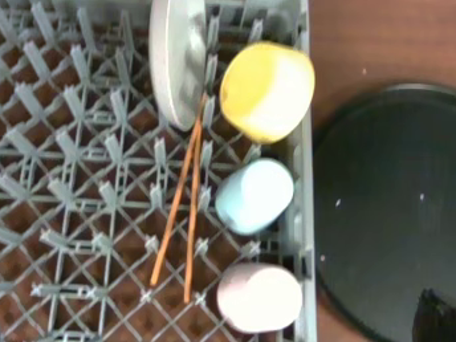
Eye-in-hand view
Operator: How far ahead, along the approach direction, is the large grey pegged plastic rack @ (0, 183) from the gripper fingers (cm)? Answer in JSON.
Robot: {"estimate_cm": 34.1}
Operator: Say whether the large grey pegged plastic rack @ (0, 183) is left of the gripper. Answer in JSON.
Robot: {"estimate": true}
